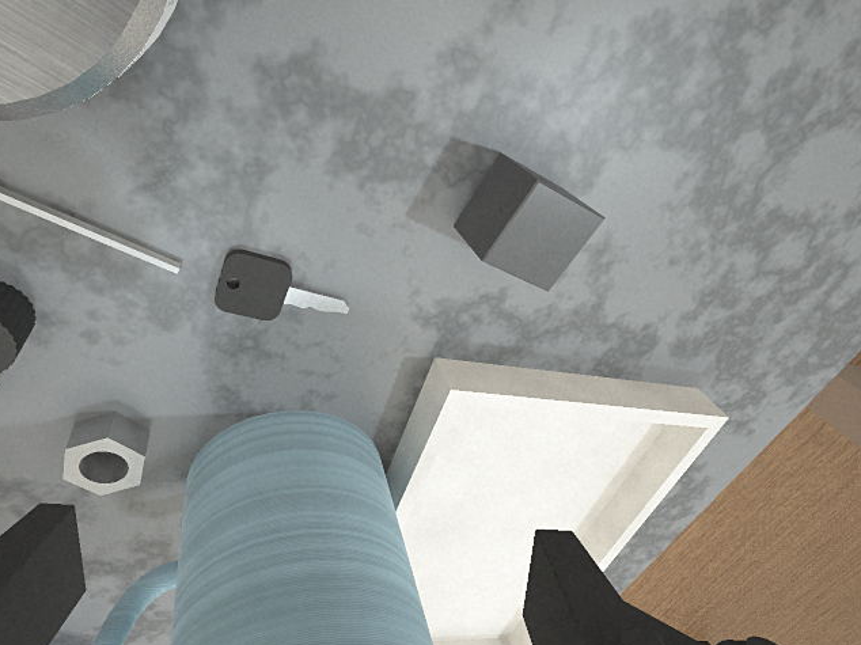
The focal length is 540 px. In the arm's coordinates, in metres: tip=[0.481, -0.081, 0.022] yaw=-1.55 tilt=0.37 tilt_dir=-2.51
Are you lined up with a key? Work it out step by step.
Key: at (266, 288)
Spot straight below the gripper: (273, 290)
Error right in the picture ≈ -0.003 m
Error up in the picture ≈ 0.001 m
Picture right, in the arm's axes = (cos(yaw), sin(yaw)) = (cos(-1.55), sin(-1.55)) = (0.021, -1.000)
Picture up, in the arm's axes = (-sin(yaw), cos(yaw)) = (1.000, 0.021)
Move = error right × picture right + error up × picture up = -0.003 × (0.021, -1.000) + 0.001 × (1.000, 0.021) = (0.001, 0.003) m
New position = tip + move = (0.481, -0.081) + (0.001, 0.003) = (0.482, -0.078) m
Distance to move = √(0.001² + 0.003²) = 0.003 m
Lined up (within 0.02 m)? 0.003 < 0.02, so yes
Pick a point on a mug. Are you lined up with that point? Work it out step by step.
Mug: at (284, 547)
Spot straight below the gripper: (273, 290)
Error right in the picture ≈ -0.003 m
Error up in the picture ≈ -0.055 m
Picture right, in the arm's axes = (cos(yaw), sin(yaw)) = (cos(-1.55), sin(-1.55)) = (0.021, -1.000)
Picture up, in the arm's axes = (-sin(yaw), cos(yaw)) = (1.000, 0.021)
Move = error right × picture right + error up × picture up = -0.003 × (0.021, -1.000) + (-0.055) × (1.000, 0.021) = (-0.055, 0.002) m
New position = tip + move = (0.481, -0.081) + (-0.055, 0.002) = (0.426, -0.079) m
Distance to move = √((-0.055)² + 0.002²) = 0.055 m
Lined up (within 0.02 m)? 0.055 ≥ 0.02, so no
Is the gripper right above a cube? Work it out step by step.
Cube: at (526, 223)
Spot straight below the gripper: (273, 290)
Error right in the picture ≈ 0.070 m
Error up in the picture ≈ 0.030 m
Picture right, in the arm's axes = (cos(yaw), sin(yaw)) = (cos(-1.55), sin(-1.55)) = (0.021, -1.000)
Picture up, in the arm's axes = (-sin(yaw), cos(yaw)) = (1.000, 0.021)
Move = error right × picture right + error up × picture up = 0.070 × (0.021, -1.000) + 0.030 × (1.000, 0.021) = (0.031, -0.069) m
New position = tip + move = (0.481, -0.081) + (0.031, -0.069) = (0.512, -0.150) m
Distance to move = √(0.031² + (-0.069)²) = 0.076 m
Lined up (within 0.02 m)? 0.076 ≥ 0.02, so no
